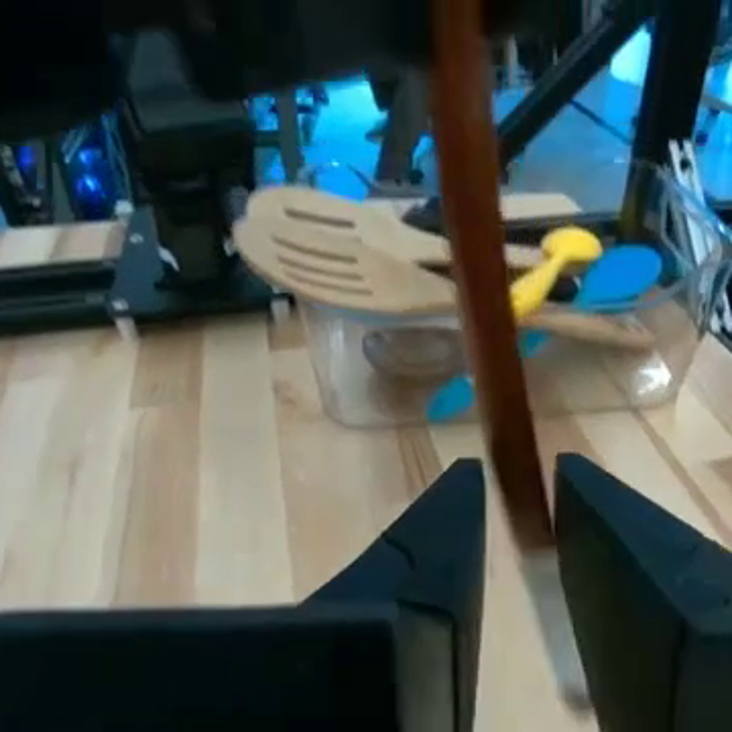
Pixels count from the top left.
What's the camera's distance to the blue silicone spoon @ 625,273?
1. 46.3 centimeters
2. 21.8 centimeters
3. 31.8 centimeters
1
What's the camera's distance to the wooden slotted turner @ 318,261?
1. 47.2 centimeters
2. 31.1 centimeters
2
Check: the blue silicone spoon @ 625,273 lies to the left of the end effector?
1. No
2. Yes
1
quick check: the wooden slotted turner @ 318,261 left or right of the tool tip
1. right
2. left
2
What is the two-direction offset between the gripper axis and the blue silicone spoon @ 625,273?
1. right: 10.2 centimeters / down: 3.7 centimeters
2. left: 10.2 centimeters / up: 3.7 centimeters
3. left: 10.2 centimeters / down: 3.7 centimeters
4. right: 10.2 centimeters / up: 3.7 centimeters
1
